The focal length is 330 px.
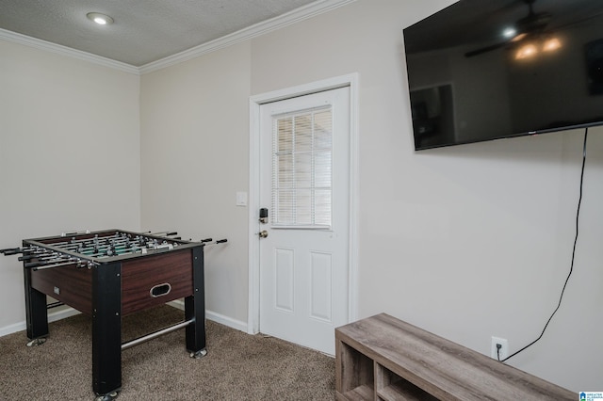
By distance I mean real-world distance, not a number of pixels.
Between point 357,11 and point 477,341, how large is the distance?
2.14m

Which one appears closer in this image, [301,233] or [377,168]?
[377,168]

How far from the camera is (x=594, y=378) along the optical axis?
60.1 inches

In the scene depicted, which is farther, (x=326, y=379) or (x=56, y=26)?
(x=56, y=26)

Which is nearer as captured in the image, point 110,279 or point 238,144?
point 110,279

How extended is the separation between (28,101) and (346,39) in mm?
2772

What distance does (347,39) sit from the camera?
2.28 metres

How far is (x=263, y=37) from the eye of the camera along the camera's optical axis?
2.71 meters

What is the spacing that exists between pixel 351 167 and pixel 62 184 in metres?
2.74

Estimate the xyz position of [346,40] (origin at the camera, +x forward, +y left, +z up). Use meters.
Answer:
(2.28, -0.31, 1.10)

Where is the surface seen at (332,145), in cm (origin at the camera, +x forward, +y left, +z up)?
(241, -22, 40)

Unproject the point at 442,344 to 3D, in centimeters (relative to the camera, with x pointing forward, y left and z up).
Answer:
(169, -71, -73)

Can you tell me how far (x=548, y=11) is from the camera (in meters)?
1.33

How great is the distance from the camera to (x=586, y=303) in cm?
154

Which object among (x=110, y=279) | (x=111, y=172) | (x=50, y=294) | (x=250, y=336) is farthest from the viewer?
(x=111, y=172)

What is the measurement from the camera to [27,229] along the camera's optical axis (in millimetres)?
2928

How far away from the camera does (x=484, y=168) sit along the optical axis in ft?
5.85

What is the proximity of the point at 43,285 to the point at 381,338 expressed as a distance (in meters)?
2.35

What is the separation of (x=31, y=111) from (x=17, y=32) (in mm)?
635

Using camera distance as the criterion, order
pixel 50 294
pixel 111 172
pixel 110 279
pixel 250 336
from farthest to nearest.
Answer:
pixel 111 172, pixel 250 336, pixel 50 294, pixel 110 279

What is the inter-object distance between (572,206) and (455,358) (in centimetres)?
89

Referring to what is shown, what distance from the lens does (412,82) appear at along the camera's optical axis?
190 cm

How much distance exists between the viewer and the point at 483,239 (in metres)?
1.80
